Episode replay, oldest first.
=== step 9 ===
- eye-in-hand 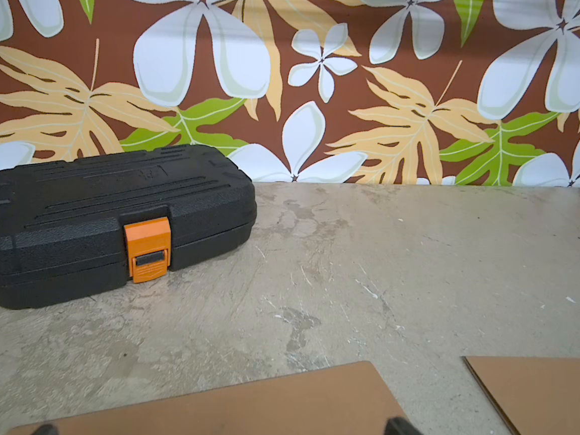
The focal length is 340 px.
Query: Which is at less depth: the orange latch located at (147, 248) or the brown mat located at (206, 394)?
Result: That's the brown mat.
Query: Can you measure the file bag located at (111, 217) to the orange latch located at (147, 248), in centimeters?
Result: About 3.8 cm.
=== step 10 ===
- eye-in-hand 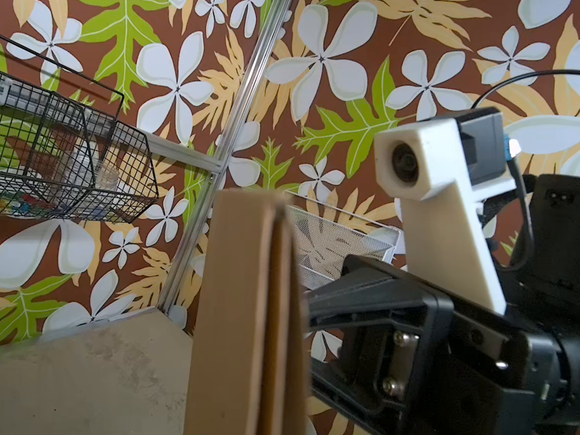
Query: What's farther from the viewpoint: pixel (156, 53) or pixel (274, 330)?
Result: Pixel (156, 53), I'd say.
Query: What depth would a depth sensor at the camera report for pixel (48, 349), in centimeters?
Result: The camera is 51.1 cm from pixel (48, 349).
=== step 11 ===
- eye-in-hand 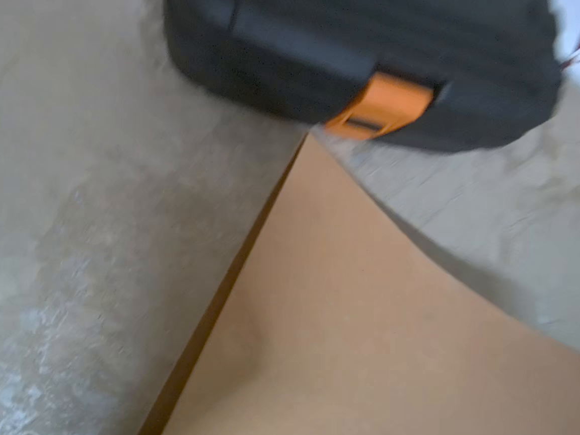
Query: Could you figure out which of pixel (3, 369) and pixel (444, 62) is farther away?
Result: Pixel (444, 62) is further.
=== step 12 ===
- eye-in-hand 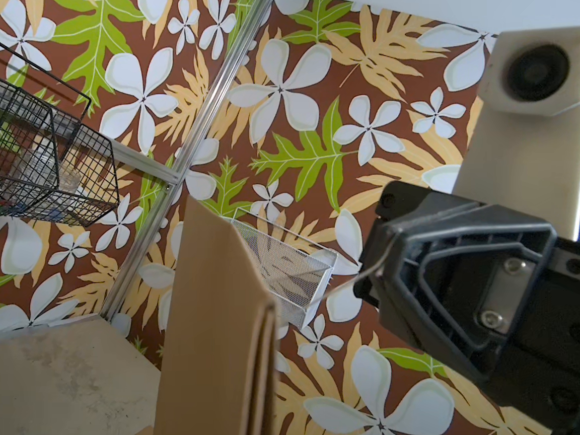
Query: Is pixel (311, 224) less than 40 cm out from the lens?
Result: no
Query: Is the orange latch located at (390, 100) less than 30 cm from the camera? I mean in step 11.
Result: yes
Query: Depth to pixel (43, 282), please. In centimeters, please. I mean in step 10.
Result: 52.2 cm, roughly.
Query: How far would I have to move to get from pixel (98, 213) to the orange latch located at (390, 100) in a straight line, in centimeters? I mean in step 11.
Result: About 16.1 cm, straight-line.
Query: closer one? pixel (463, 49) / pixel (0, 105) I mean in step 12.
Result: Going with pixel (0, 105).
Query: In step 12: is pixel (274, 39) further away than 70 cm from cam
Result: yes
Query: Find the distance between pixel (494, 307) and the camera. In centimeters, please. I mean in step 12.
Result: Around 15.4 cm.
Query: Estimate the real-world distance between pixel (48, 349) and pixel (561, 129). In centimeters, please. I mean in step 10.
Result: Around 89.5 cm, point to point.
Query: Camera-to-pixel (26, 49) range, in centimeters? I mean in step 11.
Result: Estimated at 15.0 cm.
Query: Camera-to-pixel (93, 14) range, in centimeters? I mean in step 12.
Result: About 45.4 cm.
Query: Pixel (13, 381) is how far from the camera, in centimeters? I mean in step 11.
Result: Estimated at 13.4 cm.
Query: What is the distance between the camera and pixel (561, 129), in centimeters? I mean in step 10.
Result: Close to 61.8 cm.
